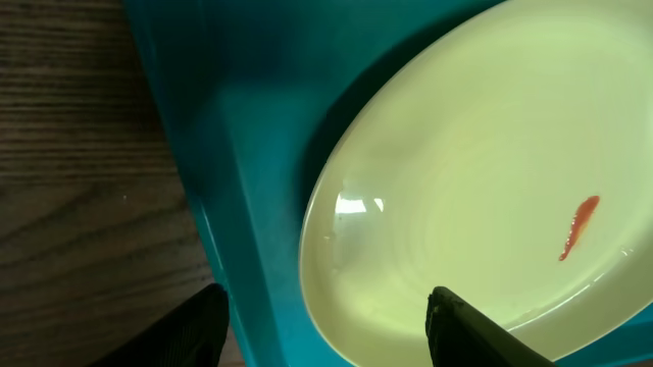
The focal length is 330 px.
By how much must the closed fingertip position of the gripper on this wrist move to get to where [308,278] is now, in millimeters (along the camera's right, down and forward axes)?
(-7, 4, 38)

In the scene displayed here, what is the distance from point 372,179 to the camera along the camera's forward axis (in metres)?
0.127

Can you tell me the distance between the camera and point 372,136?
0.118m

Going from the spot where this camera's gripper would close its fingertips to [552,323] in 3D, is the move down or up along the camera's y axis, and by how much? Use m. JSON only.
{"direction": "down", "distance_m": 0.043}

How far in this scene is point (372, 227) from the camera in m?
0.136

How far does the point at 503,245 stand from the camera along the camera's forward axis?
0.155 meters

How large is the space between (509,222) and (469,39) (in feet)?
0.278

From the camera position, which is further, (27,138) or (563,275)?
(563,275)

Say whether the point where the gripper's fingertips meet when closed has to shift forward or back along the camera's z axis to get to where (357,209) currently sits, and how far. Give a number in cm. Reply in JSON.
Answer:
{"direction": "forward", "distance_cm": 3.5}

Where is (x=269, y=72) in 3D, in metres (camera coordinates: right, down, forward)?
(-0.019, -0.037, 0.110)

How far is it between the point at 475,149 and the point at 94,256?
15.8 centimetres

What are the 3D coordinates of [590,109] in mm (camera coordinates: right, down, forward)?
(103, -29, 128)

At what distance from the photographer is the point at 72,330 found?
14.9 centimetres

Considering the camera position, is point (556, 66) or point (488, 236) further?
point (488, 236)

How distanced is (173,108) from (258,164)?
0.034 m

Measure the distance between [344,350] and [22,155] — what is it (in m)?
0.145

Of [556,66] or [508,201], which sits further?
[508,201]

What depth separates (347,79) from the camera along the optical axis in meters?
0.115

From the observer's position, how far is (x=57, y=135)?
110 mm

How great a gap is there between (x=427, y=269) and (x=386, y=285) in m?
0.020

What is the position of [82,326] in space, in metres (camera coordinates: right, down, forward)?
(-0.111, 0.065, 0.149)

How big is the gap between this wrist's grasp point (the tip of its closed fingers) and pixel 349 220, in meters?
0.043

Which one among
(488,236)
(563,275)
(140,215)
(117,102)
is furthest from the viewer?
(563,275)

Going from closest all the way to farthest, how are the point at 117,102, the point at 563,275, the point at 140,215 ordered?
the point at 117,102
the point at 140,215
the point at 563,275

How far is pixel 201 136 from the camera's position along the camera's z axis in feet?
0.368

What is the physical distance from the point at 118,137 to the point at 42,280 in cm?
7.5

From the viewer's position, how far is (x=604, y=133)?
0.439ft
